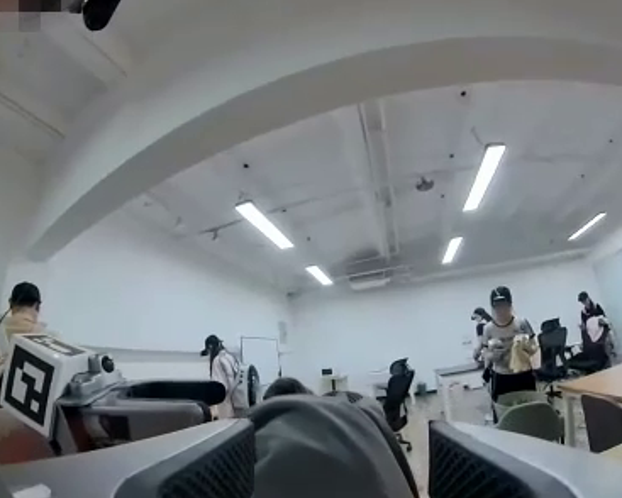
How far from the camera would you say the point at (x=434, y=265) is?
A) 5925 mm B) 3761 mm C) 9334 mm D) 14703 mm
A)
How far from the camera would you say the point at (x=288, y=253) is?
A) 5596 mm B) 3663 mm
A)
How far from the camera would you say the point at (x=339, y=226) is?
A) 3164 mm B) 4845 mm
B)
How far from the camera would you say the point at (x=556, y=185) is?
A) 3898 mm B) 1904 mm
A)
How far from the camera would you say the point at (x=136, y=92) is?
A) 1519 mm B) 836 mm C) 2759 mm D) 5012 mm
A)
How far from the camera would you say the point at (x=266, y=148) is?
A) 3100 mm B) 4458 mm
A)
